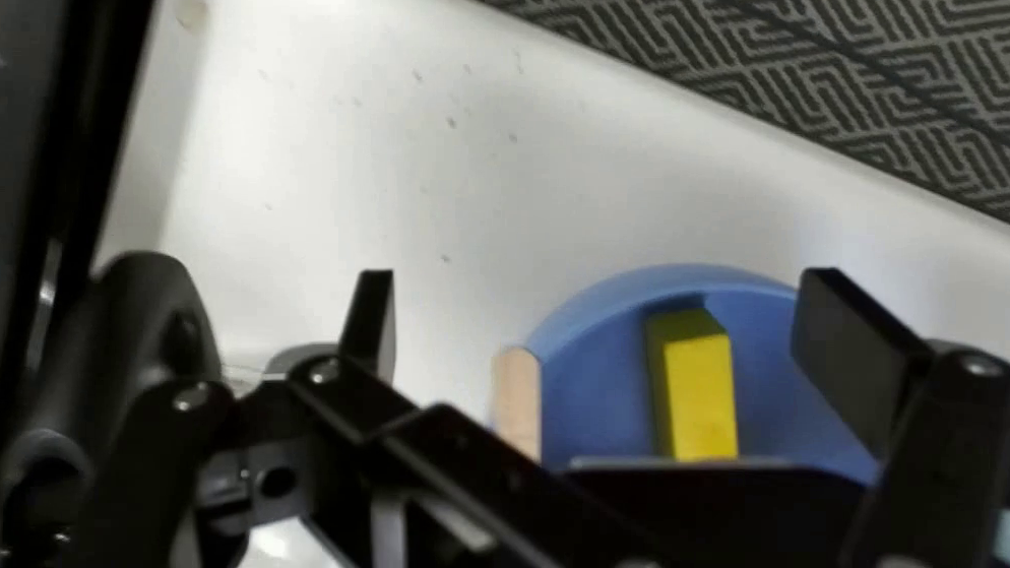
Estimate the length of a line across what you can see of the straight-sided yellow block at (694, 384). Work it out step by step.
Actual span ~ 3.5 cm
Opposite edges: (649, 388), (733, 382)
Span in pixels = sqrt((733 - 649)**2 + (388 - 382)**2) = 84 px
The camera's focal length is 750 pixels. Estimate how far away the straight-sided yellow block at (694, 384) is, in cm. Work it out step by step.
Distance = focal length * actual span / span in pixels = 750 * 3.5 / 84 = 31.2 cm
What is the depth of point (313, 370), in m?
0.11
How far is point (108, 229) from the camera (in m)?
0.31
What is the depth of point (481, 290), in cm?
32.1
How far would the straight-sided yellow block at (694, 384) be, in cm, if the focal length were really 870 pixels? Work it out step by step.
Distance = focal length * actual span / span in pixels = 870 * 3.5 / 84 = 36.2 cm
